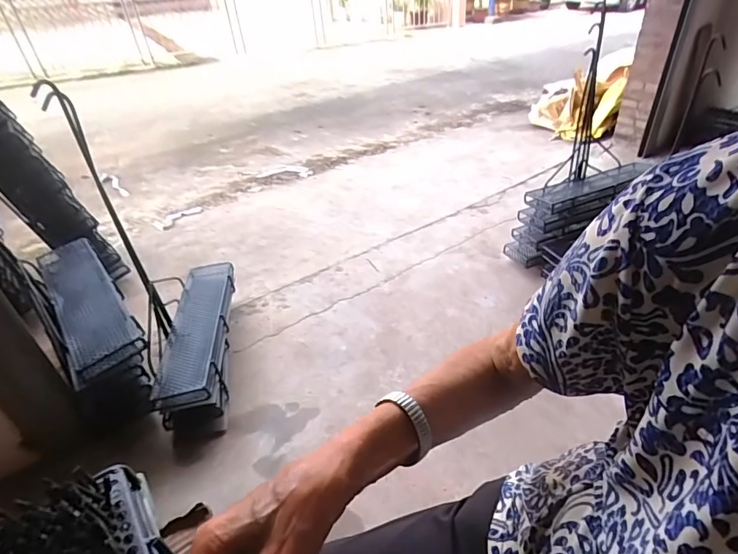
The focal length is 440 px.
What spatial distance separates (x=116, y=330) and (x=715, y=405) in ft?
3.92

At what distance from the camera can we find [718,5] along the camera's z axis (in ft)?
6.20

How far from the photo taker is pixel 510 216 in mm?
2065

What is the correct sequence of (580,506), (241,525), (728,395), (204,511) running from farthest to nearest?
(204,511), (580,506), (241,525), (728,395)

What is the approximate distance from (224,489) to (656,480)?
1.07m

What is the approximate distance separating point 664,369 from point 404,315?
1.36 m

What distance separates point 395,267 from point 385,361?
0.54 m

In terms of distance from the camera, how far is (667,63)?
2006mm

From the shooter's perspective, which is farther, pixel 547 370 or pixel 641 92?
pixel 641 92

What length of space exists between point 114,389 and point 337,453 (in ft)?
3.80

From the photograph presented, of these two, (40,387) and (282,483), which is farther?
(40,387)

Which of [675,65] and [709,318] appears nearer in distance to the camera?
[709,318]

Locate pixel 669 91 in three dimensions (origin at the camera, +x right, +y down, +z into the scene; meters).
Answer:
(1.509, -0.930, 2.096)

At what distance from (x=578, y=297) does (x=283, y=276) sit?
166.9cm

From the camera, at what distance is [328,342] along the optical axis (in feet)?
4.98

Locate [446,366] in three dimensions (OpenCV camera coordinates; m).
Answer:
(0.073, 0.084, 0.405)

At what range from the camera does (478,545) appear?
1.403 feet

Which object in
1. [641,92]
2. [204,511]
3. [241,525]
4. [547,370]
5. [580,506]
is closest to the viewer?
[241,525]

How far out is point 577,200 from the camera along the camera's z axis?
1.53m

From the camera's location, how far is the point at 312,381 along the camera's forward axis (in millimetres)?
1371

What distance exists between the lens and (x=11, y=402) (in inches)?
41.90

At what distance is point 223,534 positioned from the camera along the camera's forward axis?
0.841ft

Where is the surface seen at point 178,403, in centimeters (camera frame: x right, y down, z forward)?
(-48.5, 32.5, 116.1)
